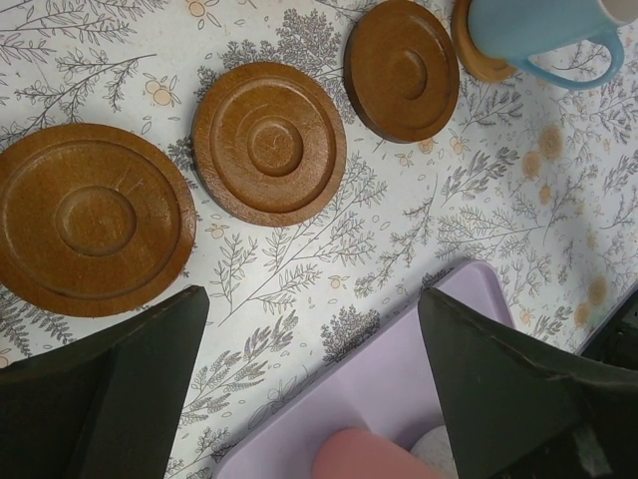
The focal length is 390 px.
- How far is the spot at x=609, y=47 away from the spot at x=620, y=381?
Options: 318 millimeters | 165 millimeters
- 318 millimeters
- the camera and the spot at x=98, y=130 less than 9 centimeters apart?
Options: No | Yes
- No
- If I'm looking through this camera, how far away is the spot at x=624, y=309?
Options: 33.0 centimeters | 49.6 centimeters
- 49.6 centimeters
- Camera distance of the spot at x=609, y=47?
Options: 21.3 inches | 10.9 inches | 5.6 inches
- 10.9 inches
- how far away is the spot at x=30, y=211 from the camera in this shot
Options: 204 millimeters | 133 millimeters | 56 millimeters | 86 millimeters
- 204 millimeters
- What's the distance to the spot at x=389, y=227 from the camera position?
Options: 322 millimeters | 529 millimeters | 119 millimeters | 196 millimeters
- 322 millimeters
